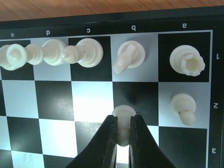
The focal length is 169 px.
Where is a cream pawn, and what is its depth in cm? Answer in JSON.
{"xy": [124, 113], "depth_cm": 9.7}
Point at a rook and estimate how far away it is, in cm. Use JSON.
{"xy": [186, 61], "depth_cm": 8.1}
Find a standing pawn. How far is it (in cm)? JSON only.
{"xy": [182, 105], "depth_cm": 10.0}
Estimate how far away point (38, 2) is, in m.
0.140
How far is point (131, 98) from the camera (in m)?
0.117
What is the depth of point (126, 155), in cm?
12.4
